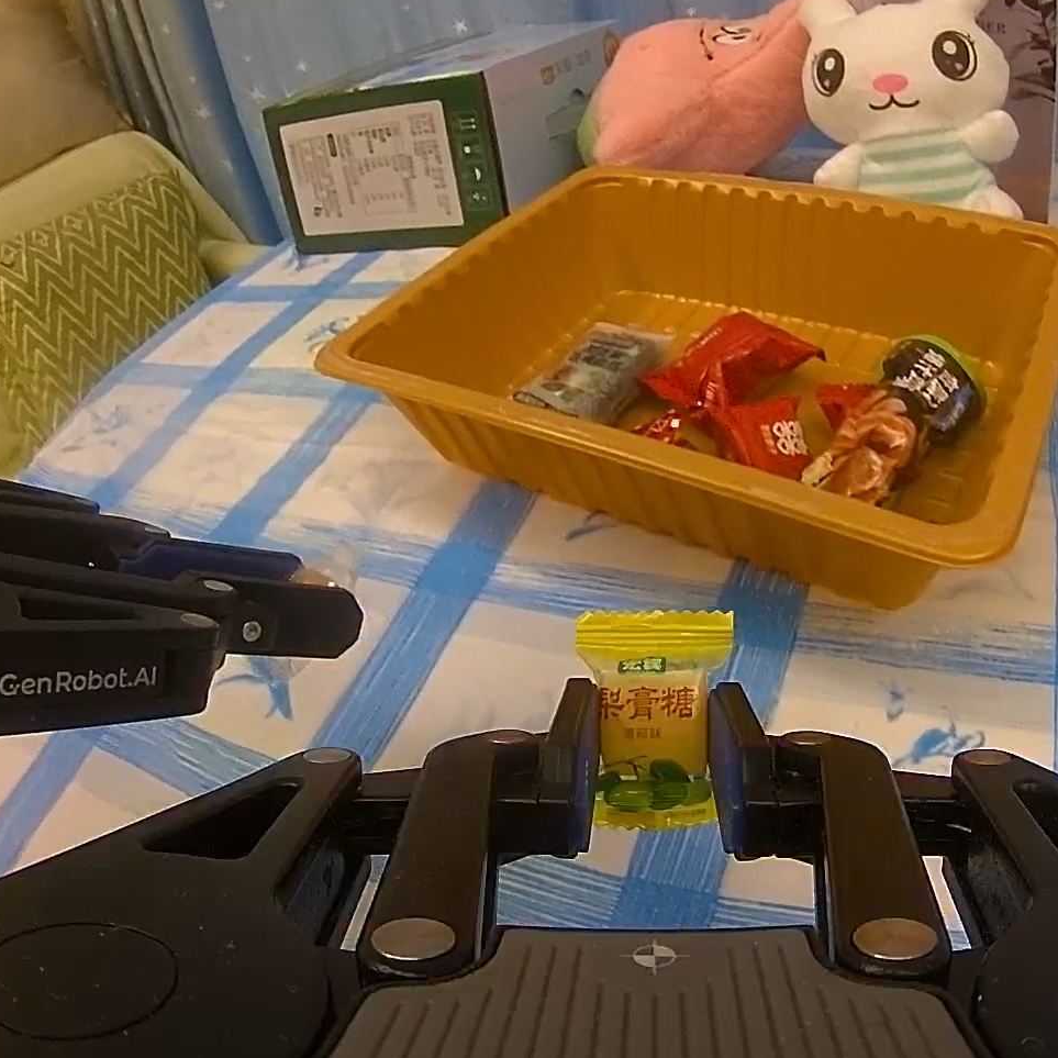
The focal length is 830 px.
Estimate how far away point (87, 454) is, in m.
0.415
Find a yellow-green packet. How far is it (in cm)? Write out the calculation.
Location: (652, 665)
Endpoints: (655, 613), (657, 829)
Apparent span = sqrt((657 - 655)^2 + (829 - 613)^2) = 216 px
Real span ≈ 4.0 cm
Distance from the camera = focal length * real span / apparent span = 830 * 4.0 / 216 = 15.4 cm
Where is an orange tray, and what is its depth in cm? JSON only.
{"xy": [853, 273], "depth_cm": 38.0}
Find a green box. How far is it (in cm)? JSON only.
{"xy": [420, 148], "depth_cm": 51.5}
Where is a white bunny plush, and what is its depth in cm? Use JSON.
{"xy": [908, 85], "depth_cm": 39.0}
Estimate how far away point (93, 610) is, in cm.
12.4
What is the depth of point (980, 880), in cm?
7.4
